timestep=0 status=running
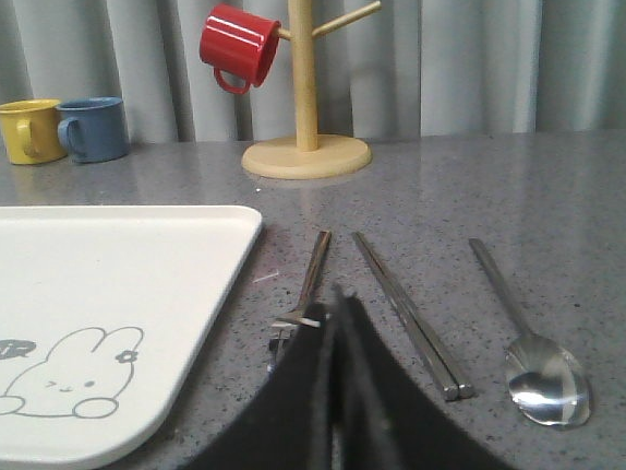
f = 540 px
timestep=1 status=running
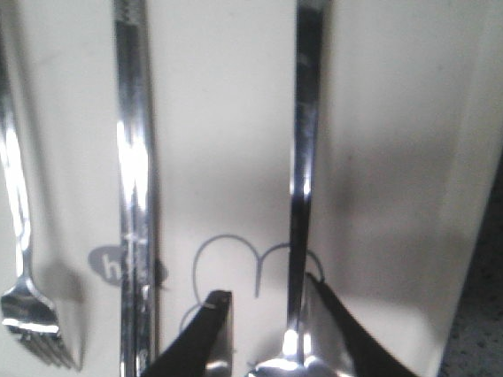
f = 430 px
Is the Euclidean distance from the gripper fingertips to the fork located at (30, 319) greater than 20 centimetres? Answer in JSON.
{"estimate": false}

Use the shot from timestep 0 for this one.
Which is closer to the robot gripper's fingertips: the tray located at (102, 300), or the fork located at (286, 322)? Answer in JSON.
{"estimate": "fork"}

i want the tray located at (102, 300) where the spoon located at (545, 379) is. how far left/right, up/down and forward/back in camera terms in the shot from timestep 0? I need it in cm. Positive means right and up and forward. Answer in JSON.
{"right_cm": 24.3, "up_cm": -2.0, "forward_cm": -9.0}

